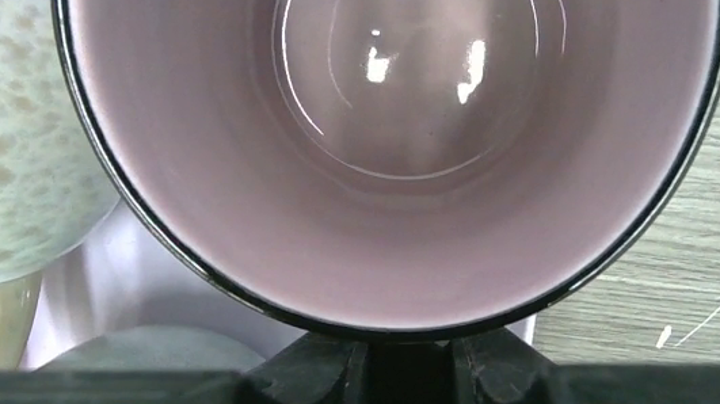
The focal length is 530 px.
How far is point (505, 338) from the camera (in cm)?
9.6
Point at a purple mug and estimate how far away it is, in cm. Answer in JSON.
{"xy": [403, 94], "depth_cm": 14.8}
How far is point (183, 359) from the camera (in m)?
0.145
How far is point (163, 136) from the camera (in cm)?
9.2
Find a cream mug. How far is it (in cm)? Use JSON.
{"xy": [22, 122], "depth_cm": 10.3}
